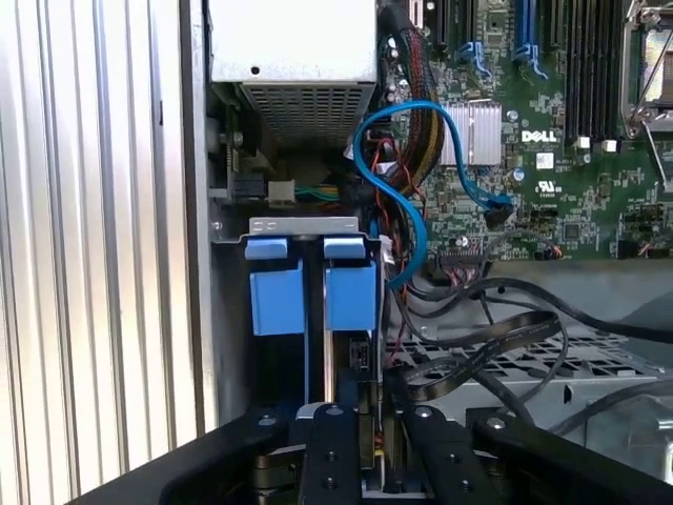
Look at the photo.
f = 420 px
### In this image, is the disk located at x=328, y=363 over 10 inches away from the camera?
No.

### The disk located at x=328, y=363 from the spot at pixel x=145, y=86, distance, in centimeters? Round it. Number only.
25

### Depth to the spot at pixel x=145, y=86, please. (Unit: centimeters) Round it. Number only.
30

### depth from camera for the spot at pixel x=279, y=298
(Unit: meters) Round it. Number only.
0.17

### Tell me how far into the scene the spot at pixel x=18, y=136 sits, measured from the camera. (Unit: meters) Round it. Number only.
0.30

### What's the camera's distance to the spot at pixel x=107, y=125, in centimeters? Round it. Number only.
30

